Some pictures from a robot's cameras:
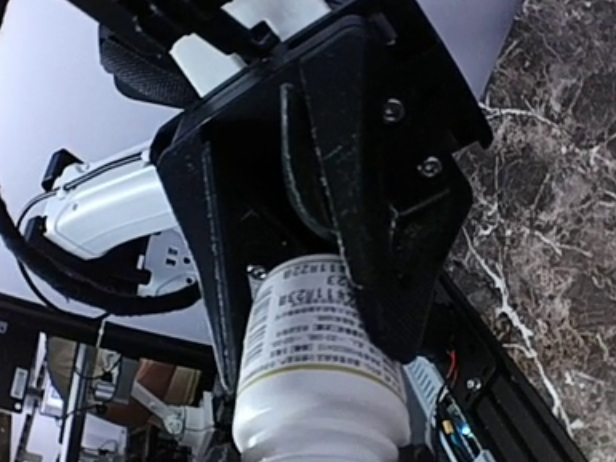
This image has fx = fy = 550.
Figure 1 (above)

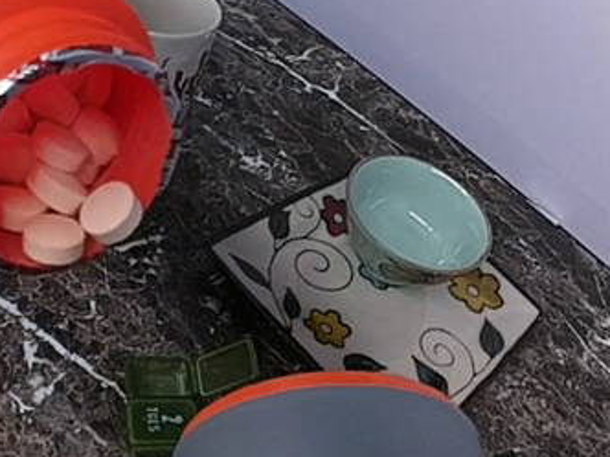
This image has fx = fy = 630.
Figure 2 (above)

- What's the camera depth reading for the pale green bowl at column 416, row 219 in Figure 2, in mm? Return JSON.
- {"answer_mm": 501}
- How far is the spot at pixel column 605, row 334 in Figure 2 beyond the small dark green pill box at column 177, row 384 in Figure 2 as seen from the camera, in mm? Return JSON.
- {"answer_mm": 162}
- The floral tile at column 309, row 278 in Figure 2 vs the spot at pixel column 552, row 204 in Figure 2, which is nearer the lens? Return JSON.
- {"answer": "floral tile at column 309, row 278 in Figure 2"}
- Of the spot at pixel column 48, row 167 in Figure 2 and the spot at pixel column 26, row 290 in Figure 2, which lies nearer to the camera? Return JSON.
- {"answer": "spot at pixel column 48, row 167 in Figure 2"}
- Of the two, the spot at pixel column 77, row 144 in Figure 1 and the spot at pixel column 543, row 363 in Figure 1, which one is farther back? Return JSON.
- {"answer": "spot at pixel column 77, row 144 in Figure 1"}
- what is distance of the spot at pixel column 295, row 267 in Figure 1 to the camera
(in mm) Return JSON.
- {"answer_mm": 116}
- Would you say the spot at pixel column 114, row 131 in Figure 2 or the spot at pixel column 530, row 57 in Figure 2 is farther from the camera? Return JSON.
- {"answer": "spot at pixel column 530, row 57 in Figure 2"}
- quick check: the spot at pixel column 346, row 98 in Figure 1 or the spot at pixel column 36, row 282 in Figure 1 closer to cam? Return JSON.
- {"answer": "spot at pixel column 346, row 98 in Figure 1"}
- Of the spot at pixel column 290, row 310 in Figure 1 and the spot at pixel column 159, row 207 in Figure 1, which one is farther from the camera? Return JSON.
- {"answer": "spot at pixel column 159, row 207 in Figure 1"}
